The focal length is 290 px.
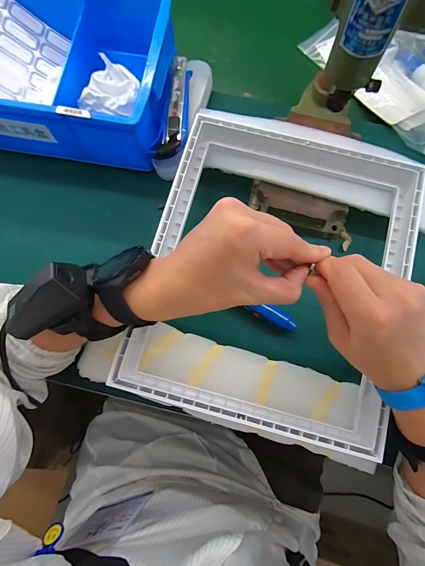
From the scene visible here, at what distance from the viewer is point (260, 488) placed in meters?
0.462

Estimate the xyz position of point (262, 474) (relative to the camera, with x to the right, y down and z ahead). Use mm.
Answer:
(90, 344, 486)

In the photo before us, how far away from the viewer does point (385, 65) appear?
1.436 feet

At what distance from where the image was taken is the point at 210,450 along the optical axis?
47.3 cm

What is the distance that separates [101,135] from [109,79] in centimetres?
10.9

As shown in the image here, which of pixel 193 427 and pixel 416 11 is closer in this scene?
pixel 416 11

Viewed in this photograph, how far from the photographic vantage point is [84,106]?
41.8 centimetres

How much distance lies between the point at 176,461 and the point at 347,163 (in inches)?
19.35

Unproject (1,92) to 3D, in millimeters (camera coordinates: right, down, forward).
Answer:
(-267, -238, 416)

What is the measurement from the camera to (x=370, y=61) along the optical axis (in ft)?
0.827

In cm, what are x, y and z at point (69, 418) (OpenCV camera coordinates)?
(-37.7, 36.4, 75.8)

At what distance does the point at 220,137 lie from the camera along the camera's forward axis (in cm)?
37.5

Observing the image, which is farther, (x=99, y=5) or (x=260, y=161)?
(x=99, y=5)

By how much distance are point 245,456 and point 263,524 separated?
0.389ft

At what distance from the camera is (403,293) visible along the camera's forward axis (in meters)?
0.204

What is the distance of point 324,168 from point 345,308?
216 mm

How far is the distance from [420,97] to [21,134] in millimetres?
534

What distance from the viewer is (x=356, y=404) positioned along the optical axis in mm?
293

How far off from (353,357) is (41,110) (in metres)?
0.421

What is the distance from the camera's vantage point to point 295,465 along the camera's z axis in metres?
0.525

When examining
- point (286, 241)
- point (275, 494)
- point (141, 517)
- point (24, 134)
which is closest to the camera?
point (286, 241)

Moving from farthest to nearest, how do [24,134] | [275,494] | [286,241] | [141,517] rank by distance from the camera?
[275,494] > [24,134] > [141,517] > [286,241]

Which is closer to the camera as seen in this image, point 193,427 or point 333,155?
point 333,155
